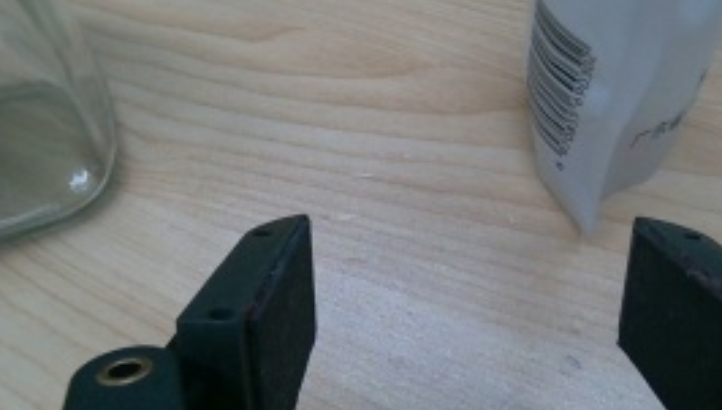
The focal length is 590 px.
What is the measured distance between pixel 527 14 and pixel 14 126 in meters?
0.17

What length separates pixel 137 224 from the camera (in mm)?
162

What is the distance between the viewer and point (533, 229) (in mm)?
148

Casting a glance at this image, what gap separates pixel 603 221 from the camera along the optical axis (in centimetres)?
14.8

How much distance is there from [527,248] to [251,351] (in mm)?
94

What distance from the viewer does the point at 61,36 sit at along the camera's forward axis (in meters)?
0.22

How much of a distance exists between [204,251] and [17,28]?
0.398 ft

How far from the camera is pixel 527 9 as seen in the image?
21.2 centimetres

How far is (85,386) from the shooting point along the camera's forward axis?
0.06 meters

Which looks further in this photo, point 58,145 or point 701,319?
point 58,145

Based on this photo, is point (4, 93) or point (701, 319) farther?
point (4, 93)

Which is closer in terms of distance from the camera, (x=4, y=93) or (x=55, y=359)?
(x=55, y=359)

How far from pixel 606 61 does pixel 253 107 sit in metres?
0.11

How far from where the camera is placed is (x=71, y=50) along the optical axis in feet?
0.71

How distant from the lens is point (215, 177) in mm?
170

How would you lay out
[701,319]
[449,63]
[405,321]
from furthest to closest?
[449,63]
[405,321]
[701,319]

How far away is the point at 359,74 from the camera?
19.5 centimetres

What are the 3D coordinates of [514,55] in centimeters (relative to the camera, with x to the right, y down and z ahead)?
(5.1, -5.0, 19.5)

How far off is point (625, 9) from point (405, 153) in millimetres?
76

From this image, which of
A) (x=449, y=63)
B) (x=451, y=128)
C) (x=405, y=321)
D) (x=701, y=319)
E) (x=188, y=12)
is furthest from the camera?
(x=188, y=12)

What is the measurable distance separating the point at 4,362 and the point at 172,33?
0.410 feet

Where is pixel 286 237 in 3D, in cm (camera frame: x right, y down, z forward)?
(-1.1, 0.5, 9.1)

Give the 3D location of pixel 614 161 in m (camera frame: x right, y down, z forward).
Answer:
(0.058, -0.010, 0.130)
